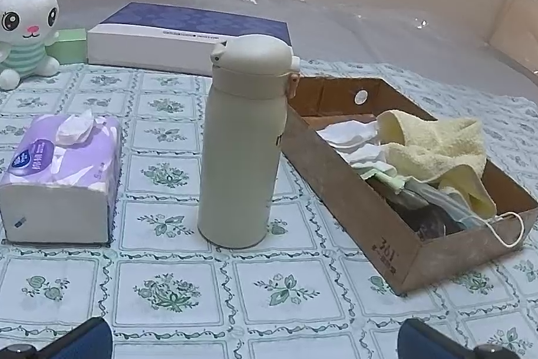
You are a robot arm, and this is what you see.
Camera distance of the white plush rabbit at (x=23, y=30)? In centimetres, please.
about 53.7 centimetres
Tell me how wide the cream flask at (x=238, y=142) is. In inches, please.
about 2.4 inches
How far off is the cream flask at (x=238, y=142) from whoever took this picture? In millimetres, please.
about 336 millimetres
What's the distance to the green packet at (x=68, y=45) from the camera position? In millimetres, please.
about 654 millimetres
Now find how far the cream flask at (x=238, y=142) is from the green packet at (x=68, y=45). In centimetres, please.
about 49.4 centimetres
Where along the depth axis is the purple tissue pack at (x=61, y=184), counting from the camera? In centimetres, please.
about 32.3 centimetres
